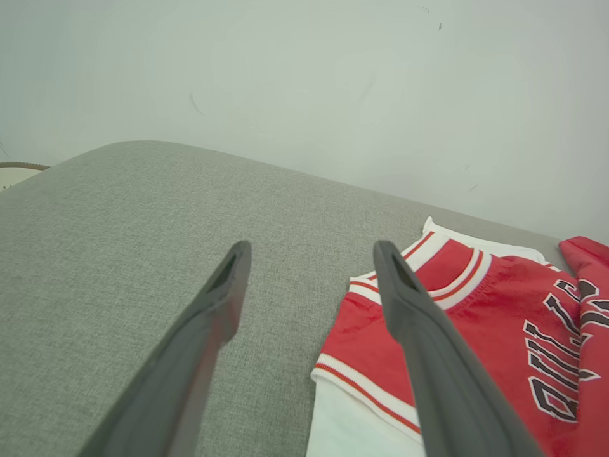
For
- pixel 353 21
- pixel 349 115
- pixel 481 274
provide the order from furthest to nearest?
1. pixel 349 115
2. pixel 353 21
3. pixel 481 274

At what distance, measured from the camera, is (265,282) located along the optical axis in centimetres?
22.7

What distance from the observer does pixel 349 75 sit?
520 mm

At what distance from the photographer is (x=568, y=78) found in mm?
490

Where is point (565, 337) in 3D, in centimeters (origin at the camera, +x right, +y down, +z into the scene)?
(20.9, 8.7, 24.1)

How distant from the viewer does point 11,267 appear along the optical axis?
20.3 centimetres

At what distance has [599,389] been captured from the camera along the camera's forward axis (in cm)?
18.1

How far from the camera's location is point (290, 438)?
0.154 m

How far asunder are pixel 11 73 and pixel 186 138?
360 millimetres

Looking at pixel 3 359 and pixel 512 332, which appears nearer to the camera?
pixel 3 359

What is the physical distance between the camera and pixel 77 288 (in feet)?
0.645

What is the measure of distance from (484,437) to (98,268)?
23.6cm

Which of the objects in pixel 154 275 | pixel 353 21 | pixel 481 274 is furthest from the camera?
pixel 353 21

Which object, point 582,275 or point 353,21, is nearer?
point 582,275

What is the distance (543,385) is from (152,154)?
1.457 feet

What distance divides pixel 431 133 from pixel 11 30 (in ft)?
2.599

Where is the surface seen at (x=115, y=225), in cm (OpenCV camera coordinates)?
(-15.4, -0.2, 25.2)

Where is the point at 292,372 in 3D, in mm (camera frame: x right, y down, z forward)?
(-7, 82, 179)

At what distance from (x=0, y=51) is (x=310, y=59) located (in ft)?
1.928

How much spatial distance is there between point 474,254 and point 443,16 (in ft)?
1.388

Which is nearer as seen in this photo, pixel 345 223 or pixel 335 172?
pixel 345 223

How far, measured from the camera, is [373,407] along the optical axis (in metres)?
0.164

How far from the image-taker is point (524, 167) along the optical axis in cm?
57.0
